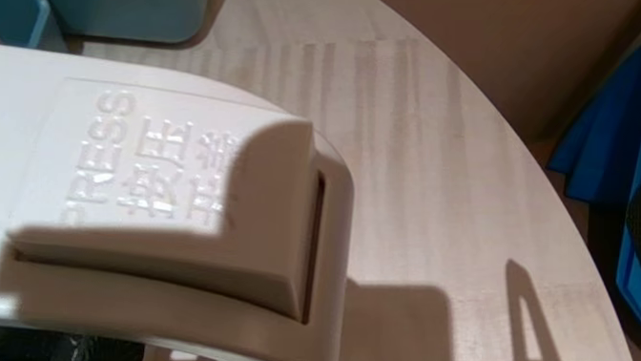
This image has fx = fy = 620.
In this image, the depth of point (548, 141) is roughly 0.699 m.
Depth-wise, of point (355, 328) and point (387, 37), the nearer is point (355, 328).
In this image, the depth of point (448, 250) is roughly 0.248 m.
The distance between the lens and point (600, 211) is 0.569 m.
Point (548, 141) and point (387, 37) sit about 0.469 m from each other.
